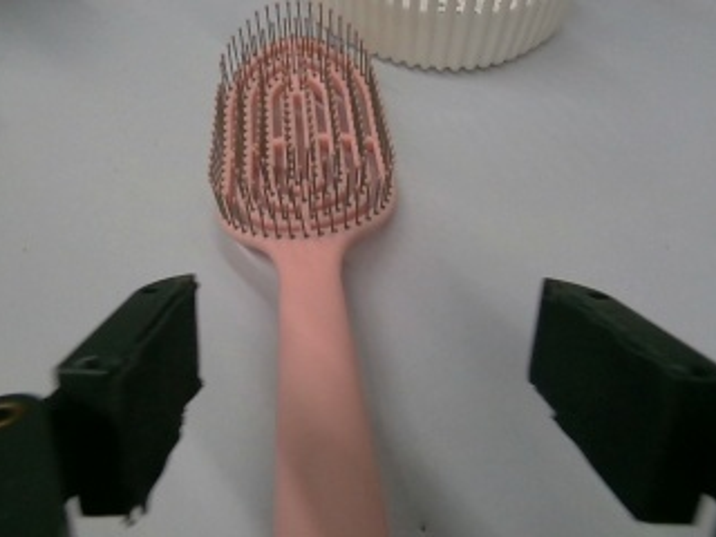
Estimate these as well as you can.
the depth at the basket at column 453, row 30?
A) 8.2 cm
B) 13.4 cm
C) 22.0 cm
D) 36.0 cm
C
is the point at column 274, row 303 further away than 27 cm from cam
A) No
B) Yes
A
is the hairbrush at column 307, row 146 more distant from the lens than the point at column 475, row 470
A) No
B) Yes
B
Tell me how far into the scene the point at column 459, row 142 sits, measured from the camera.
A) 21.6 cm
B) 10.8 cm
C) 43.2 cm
A
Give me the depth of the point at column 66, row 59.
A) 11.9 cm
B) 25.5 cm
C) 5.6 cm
B
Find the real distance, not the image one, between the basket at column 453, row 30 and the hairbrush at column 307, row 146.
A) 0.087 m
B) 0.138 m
A
